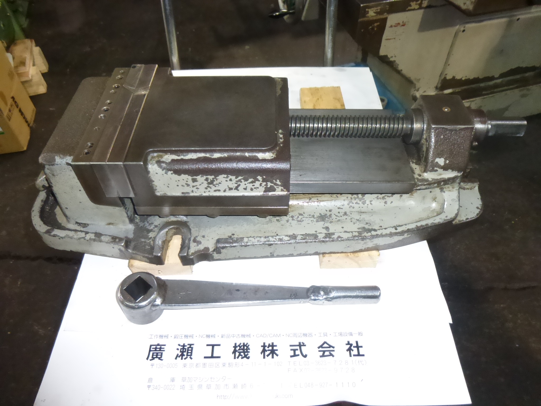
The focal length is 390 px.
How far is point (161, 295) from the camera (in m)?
0.403
